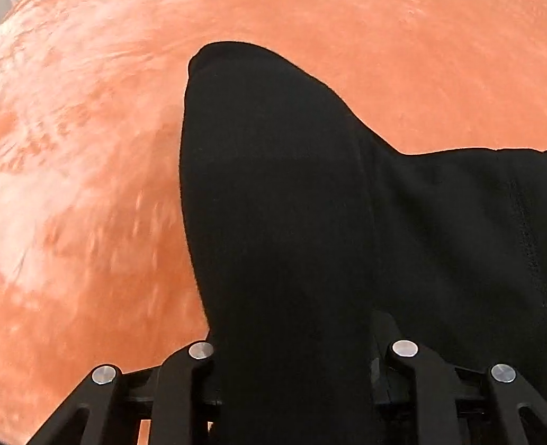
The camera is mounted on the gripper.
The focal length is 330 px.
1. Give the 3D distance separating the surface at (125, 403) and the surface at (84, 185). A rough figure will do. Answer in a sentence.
That's roughly 279 millimetres.
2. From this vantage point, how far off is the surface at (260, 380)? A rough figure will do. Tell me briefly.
Around 75 millimetres.
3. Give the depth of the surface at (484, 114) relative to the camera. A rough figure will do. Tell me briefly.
Depth: 356 millimetres.
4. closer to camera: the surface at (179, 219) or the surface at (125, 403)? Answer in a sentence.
The surface at (125, 403) is closest.
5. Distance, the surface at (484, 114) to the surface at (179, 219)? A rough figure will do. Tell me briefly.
approx 400 millimetres
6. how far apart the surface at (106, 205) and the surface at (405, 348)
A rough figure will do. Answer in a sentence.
That's roughly 283 millimetres.
